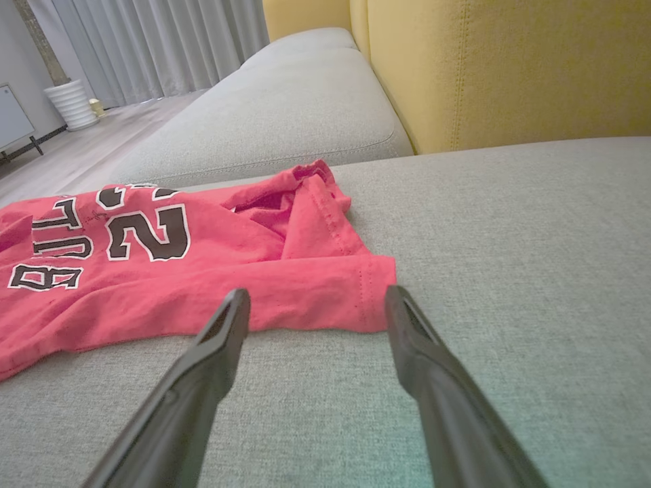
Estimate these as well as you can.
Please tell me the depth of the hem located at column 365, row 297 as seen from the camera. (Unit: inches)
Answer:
Seen from the camera, the hem located at column 365, row 297 lies at a depth of 6.3in.
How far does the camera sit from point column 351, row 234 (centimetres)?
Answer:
Point column 351, row 234 has a depth from the camera of 21.7cm.
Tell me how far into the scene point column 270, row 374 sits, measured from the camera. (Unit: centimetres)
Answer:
The distance between the lens and point column 270, row 374 is 15.3cm.
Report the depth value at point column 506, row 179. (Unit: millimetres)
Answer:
Point column 506, row 179 is at a depth of 282mm.
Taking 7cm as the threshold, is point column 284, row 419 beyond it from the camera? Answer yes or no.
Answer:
Yes
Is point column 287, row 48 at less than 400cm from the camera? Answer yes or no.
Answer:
Yes
